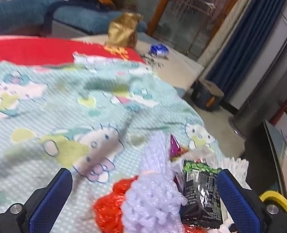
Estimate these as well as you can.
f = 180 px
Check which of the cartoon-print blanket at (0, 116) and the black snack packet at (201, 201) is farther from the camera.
cartoon-print blanket
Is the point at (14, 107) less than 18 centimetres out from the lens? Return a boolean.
False
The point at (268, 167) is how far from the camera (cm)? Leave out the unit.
85.6
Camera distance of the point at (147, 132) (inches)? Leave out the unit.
12.1
